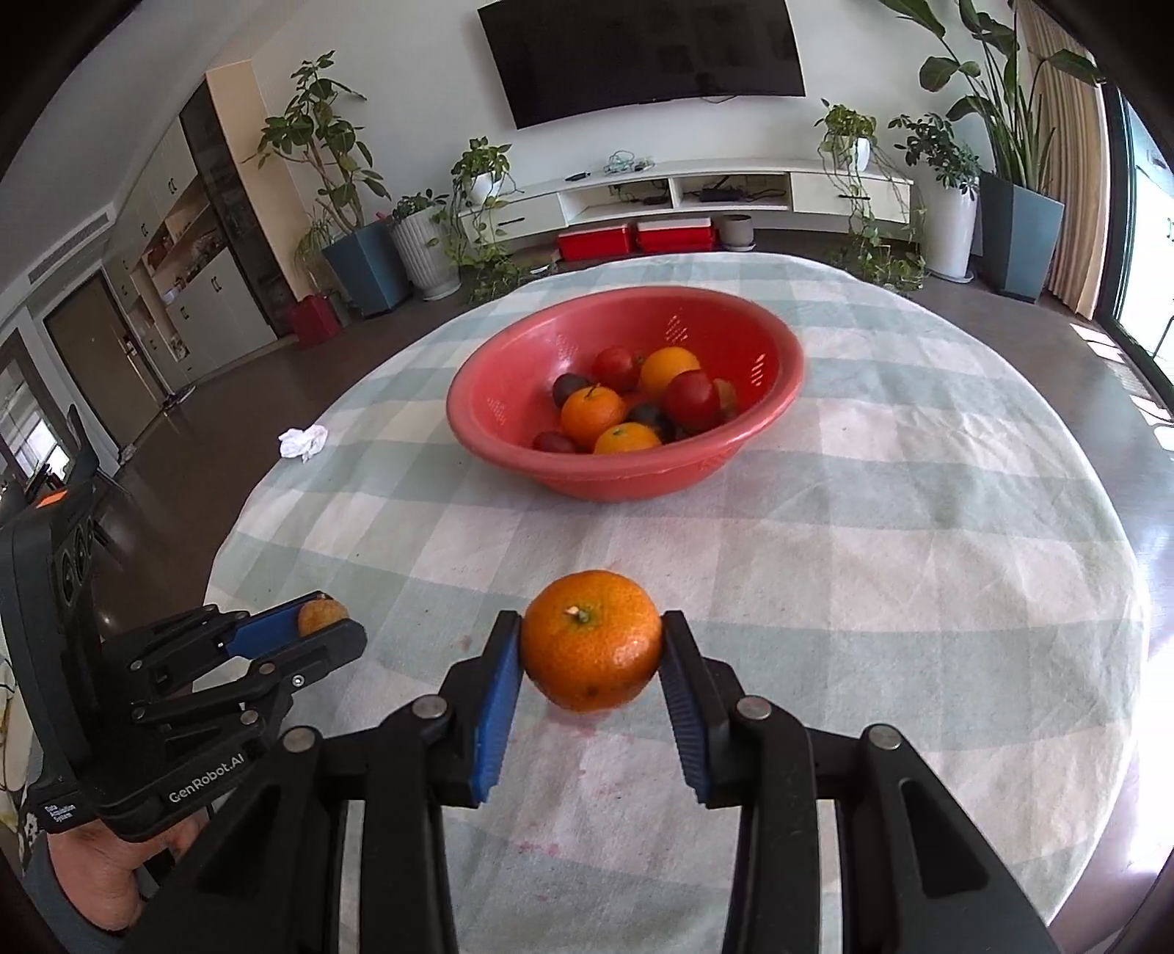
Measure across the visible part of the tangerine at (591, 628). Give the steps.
Real size ≈ 3.9 cm
Edges: (591, 570), (591, 713)
Apparent size = 713 - 570 = 143 px
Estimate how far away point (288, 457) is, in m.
0.36
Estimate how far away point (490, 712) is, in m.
0.08
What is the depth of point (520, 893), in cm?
11.9
